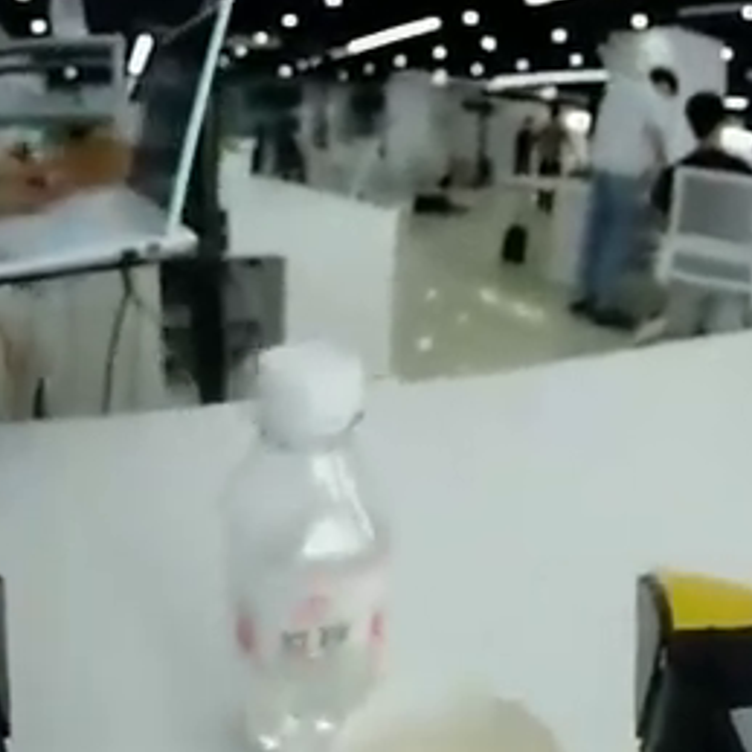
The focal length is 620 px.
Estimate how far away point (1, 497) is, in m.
0.390
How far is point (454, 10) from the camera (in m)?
4.677
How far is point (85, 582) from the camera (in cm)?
31.8
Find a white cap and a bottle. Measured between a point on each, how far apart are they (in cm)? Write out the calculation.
White cap: pixel (312, 384), depth ≈ 17.3 cm
Bottle: pixel (306, 532), depth ≈ 16.8 cm
Difference in the image plane ≈ 4.2 cm
Depth difference = 17.3 - 16.8 = 0.5 cm
Straight-line distance = sqrt(difference in the image plane^2 + depth difference^2) = sqrt(4.2^2 + 0.5^2) = 4.2 cm
